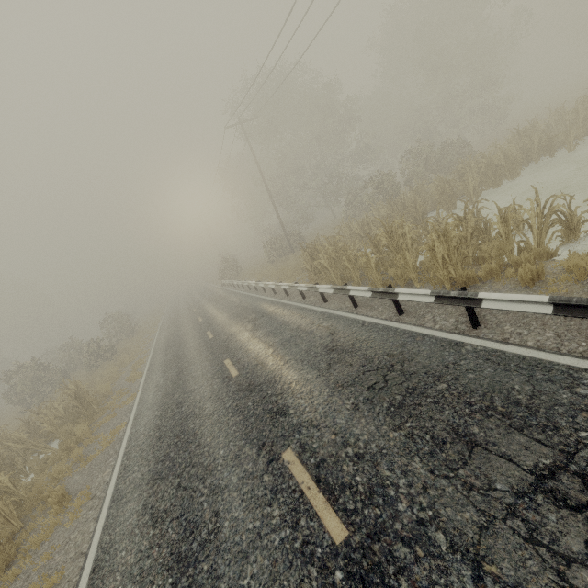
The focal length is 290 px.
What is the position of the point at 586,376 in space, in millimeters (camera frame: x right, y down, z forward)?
(3581, 1006, 3598)

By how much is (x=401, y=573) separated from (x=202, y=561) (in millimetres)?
2609

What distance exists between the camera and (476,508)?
287 centimetres

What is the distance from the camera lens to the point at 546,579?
2246 millimetres

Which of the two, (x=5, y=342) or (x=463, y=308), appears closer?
(x=463, y=308)

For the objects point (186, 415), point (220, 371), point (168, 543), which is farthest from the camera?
point (220, 371)

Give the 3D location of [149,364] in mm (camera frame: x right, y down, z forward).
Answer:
(-7944, 3859, 16141)

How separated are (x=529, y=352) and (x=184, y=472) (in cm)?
635

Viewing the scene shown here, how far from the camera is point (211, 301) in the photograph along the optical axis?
2527cm

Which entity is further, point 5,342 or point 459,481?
point 5,342

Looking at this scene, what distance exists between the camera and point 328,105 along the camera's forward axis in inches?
1102

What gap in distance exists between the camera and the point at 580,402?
333cm

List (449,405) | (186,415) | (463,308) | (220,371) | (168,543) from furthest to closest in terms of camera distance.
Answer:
(220,371) → (186,415) → (463,308) → (168,543) → (449,405)

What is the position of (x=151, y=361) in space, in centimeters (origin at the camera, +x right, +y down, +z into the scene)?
(-802, 379, 1650)

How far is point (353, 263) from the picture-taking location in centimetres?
1077

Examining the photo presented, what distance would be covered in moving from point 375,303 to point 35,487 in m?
10.9

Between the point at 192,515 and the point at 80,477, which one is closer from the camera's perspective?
the point at 192,515

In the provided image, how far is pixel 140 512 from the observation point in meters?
5.39

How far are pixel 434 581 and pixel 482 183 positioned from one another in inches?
694

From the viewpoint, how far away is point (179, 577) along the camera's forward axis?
3799 millimetres

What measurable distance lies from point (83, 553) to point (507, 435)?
7407 mm

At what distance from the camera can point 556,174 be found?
1315cm
